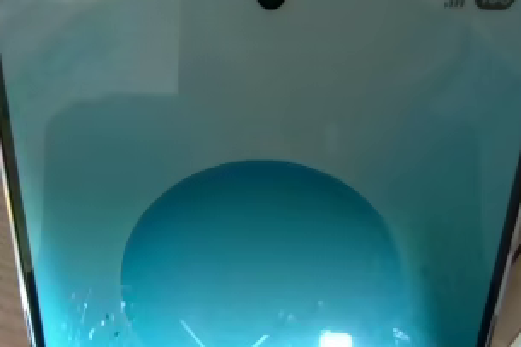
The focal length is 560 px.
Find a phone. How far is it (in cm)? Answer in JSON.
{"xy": [270, 94], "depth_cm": 6.9}
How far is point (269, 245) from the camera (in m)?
0.08
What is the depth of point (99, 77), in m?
0.07
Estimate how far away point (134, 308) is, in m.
0.08
